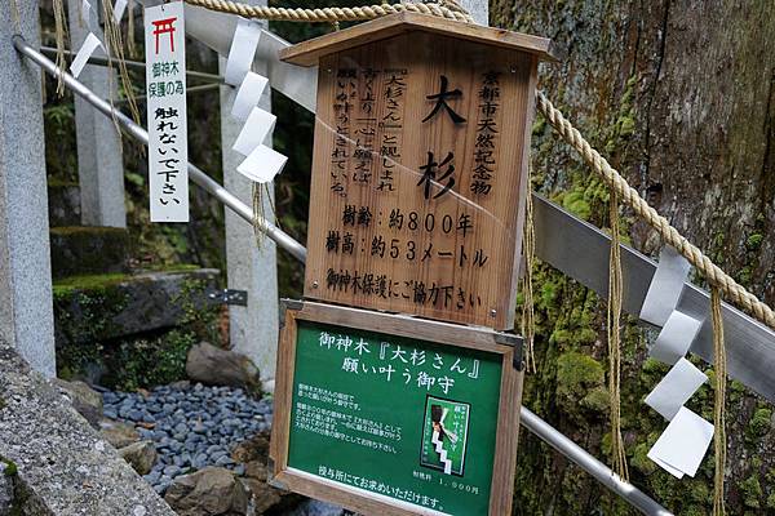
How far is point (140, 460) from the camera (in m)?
2.51
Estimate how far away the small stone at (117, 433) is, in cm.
268.8
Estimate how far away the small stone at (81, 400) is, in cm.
271.5
